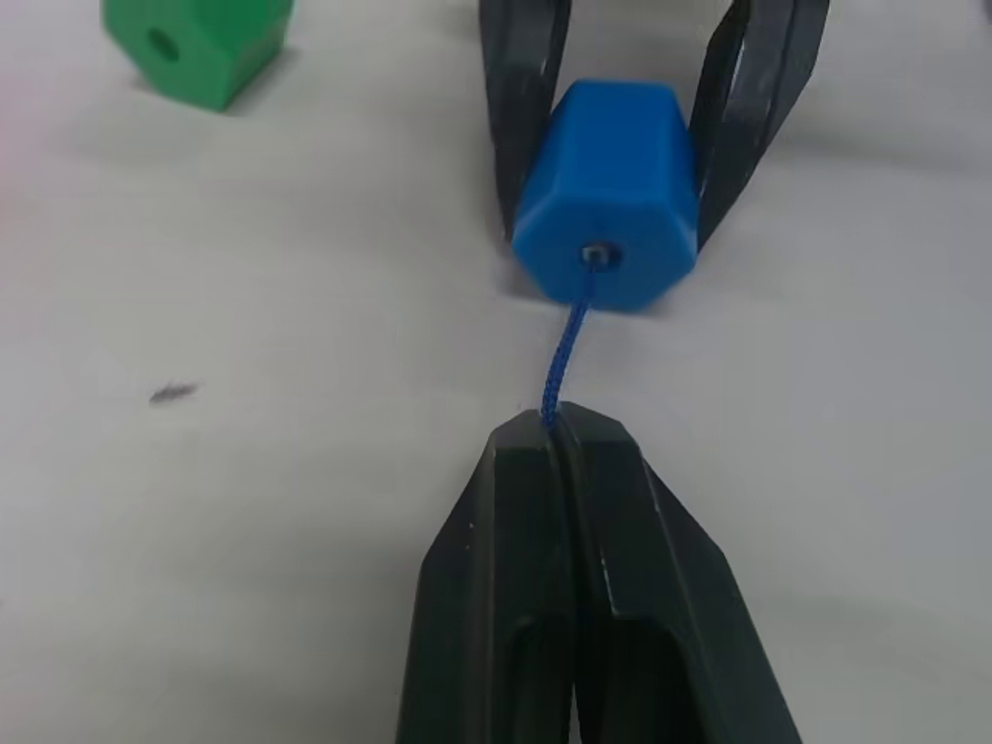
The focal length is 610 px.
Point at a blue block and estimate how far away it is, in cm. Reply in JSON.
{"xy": [611, 185], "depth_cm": 9.7}
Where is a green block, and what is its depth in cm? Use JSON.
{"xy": [197, 50], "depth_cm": 13.3}
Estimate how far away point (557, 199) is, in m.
0.098
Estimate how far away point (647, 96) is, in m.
0.105
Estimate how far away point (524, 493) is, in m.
0.067
